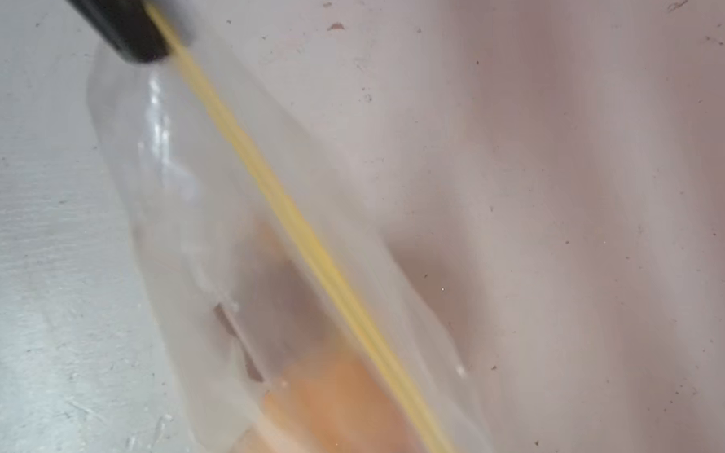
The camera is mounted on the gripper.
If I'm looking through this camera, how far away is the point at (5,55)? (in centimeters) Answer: 28.2
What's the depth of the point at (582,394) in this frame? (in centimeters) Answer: 23.5
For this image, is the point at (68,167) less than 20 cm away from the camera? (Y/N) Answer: N.
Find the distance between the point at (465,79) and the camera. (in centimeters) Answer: 27.8
